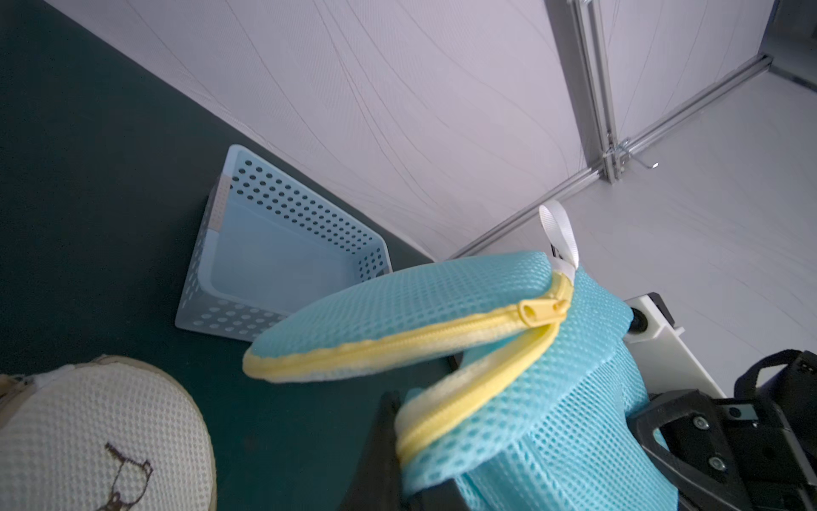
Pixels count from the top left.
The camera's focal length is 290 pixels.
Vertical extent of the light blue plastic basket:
8.3 centimeters
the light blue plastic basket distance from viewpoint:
42.2 centimeters
